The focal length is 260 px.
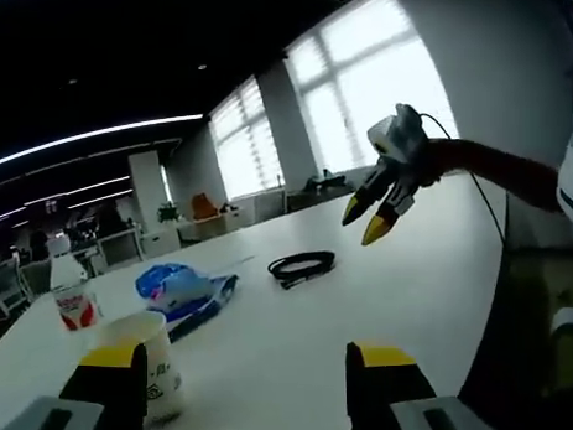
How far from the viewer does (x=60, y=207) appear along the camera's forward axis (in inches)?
103.81

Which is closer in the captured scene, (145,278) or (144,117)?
(145,278)

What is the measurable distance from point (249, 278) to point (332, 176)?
2.355 meters

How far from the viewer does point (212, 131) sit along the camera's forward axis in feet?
17.214

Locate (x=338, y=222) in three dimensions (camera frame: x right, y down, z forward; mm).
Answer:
(187, 26, 927)

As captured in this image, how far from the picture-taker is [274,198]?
3029 mm

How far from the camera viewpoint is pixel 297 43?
295.4 centimetres

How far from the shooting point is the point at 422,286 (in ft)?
1.018

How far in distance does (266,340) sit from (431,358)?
185mm

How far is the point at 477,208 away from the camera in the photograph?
1.977ft

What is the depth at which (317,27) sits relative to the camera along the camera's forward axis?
102.77 inches

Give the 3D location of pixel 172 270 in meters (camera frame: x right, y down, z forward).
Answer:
(-0.187, 0.092, 0.396)

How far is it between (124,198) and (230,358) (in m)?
5.855

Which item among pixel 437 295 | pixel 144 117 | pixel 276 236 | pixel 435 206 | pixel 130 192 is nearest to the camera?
pixel 437 295

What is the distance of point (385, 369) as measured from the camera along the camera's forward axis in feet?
0.253

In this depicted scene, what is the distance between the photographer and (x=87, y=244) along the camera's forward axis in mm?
2603

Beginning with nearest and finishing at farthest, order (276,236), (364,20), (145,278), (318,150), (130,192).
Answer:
(145,278)
(276,236)
(364,20)
(318,150)
(130,192)

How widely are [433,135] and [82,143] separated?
5530mm

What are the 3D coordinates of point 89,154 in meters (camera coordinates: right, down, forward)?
(-3.905, -1.288, 4.085)

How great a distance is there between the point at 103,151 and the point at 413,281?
18.715ft

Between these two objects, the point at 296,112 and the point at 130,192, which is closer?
the point at 296,112

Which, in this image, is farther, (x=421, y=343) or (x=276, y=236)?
(x=276, y=236)

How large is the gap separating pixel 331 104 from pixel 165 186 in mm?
4251
